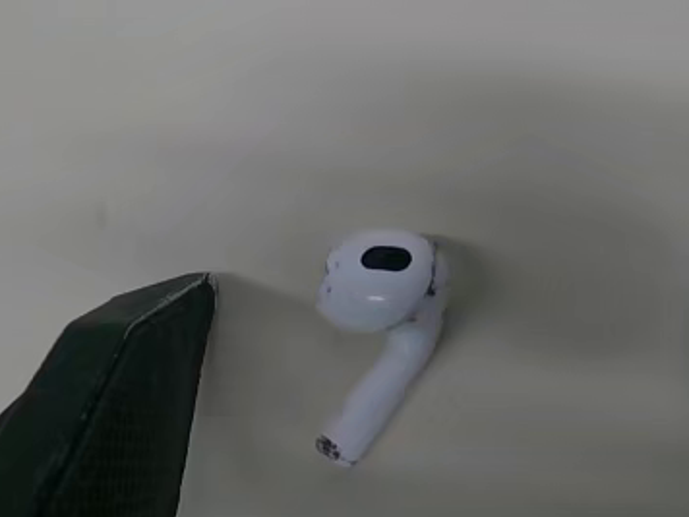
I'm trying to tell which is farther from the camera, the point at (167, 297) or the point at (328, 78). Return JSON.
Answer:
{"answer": "point at (328, 78)"}
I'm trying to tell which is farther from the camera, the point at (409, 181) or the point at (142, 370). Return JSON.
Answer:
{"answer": "point at (409, 181)"}
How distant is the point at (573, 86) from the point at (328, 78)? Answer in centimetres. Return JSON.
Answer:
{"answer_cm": 3.7}
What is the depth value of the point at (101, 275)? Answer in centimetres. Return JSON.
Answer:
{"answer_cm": 11.1}
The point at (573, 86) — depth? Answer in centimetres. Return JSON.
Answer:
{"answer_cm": 11.0}
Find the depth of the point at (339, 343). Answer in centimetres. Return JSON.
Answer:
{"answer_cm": 10.8}
